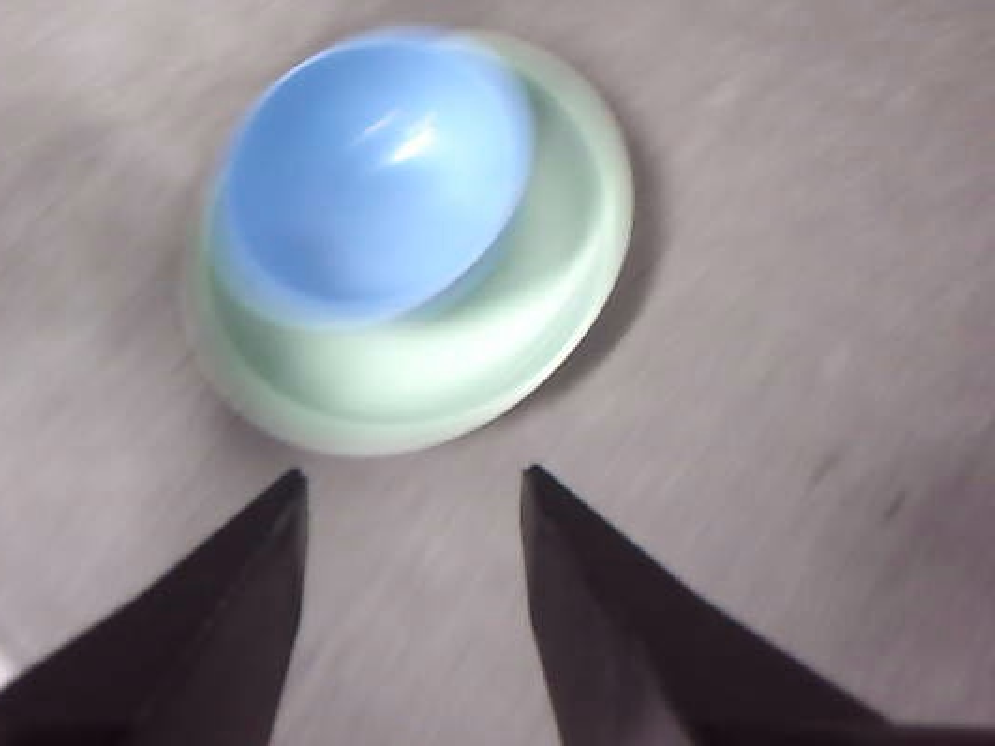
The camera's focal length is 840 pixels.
(1) How much approach distance remains between the fingertips and the plate at 574,248 in cm? Digits only.
Solution: 24
(2) how far forward must the claw go to be level with the bowl at 379,175
Use cm. Digits only.
Solution: 29
(3) Relative to my fingertips, how far to the side is the plate at 574,248 in cm?
Solution: 7 right
(4) The bowl at 379,175 is on the left or the right of the end effector?
Solution: left
